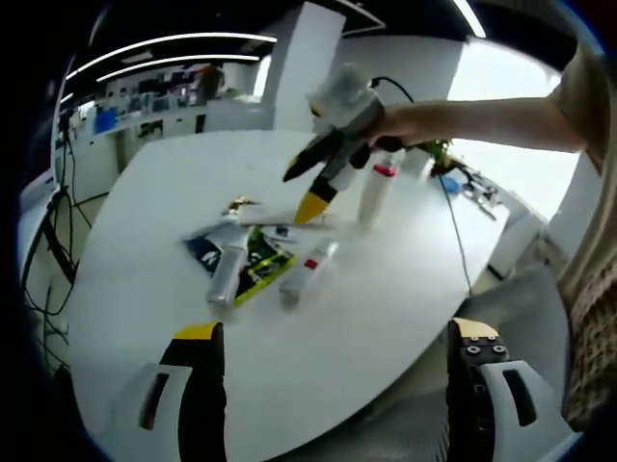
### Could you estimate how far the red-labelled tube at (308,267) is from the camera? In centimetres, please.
25.4 cm

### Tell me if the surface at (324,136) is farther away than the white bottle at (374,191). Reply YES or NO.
NO

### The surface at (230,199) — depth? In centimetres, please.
38.4 cm

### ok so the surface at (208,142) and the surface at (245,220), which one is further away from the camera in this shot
the surface at (208,142)

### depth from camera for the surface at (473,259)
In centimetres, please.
42.3 cm

